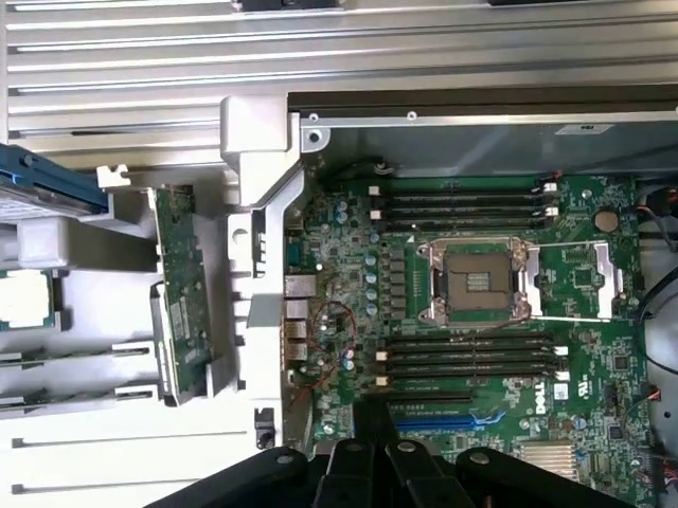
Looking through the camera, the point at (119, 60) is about 0.39 meters away.
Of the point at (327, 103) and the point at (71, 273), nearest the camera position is the point at (327, 103).
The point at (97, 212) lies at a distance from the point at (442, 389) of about 0.32 meters.
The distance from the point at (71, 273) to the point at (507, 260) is 0.38 meters.
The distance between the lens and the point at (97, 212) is 0.34 meters.
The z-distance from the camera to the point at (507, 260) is 0.36 meters.
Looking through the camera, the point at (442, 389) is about 0.35 meters away.
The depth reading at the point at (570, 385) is 0.35 meters.
